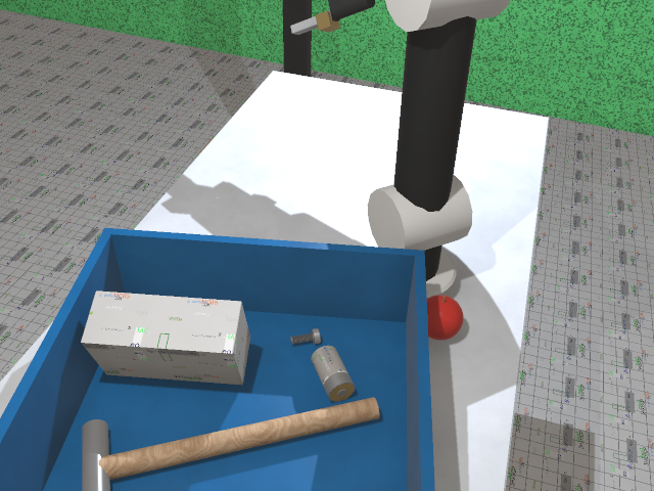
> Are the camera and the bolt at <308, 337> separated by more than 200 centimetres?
no
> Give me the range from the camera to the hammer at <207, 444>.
Roughly 72.1 centimetres.
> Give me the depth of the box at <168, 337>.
74.0 centimetres, roughly.
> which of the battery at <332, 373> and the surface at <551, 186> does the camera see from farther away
It would be the surface at <551, 186>.
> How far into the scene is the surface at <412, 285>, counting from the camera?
Roughly 83.4 centimetres.
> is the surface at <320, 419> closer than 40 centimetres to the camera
no
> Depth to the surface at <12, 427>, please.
That's 63.2 centimetres.
